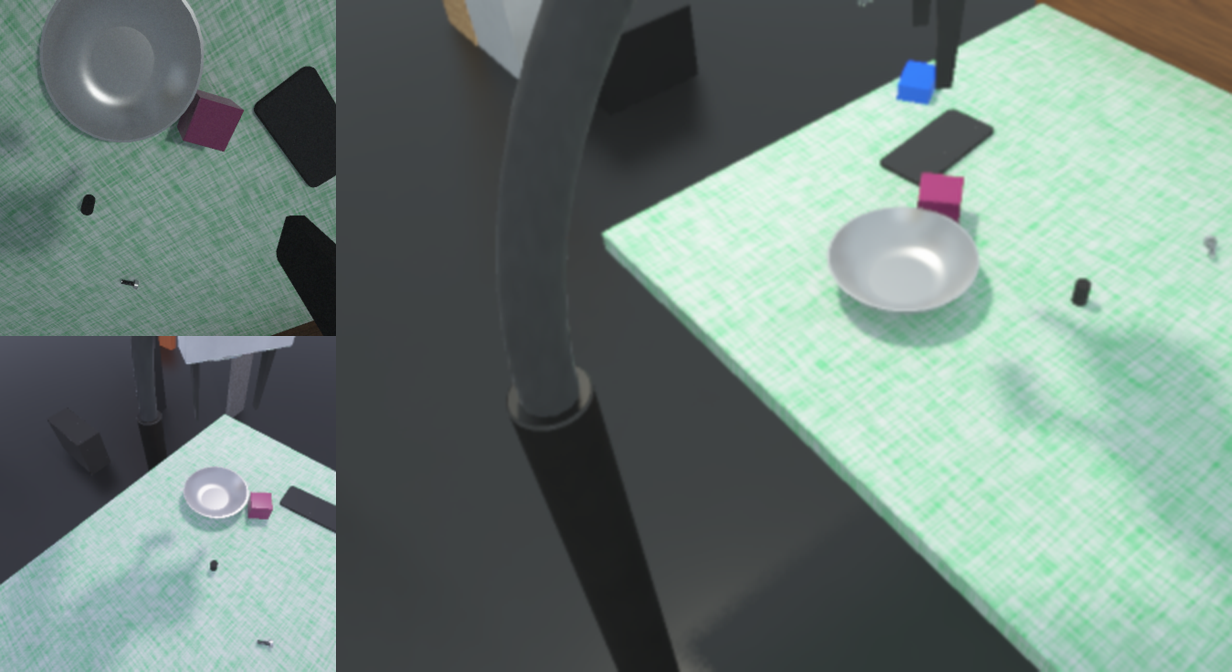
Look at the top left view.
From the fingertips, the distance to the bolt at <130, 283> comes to 44.5 cm.
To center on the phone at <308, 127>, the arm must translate right.
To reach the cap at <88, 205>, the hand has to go left.
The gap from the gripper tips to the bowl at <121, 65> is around 28.7 cm.
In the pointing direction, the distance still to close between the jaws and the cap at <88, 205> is 26.6 cm.
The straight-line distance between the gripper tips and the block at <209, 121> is 26.1 cm.
